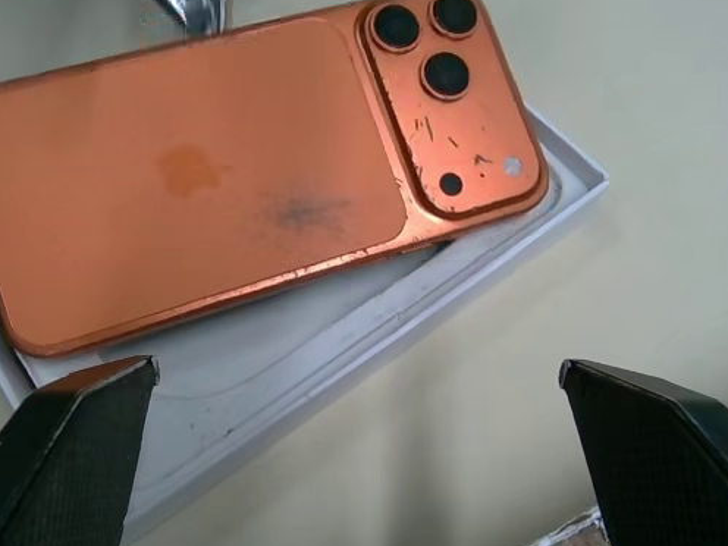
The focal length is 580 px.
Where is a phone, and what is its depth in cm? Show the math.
Location: (148, 190)
Edge pixels: (211, 38), (286, 286)
Size in the image = √((286 - 211)² + (286 - 38)²) = 259 px
True size ≈ 7.2 cm
Depth = focal length · true size / size in the image = 580 · 7.2 / 259 = 16.1 cm
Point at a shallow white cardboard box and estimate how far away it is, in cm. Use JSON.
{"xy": [247, 370], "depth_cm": 16.3}
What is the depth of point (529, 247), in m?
0.17
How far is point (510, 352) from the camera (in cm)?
16.9
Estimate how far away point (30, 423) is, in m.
0.07
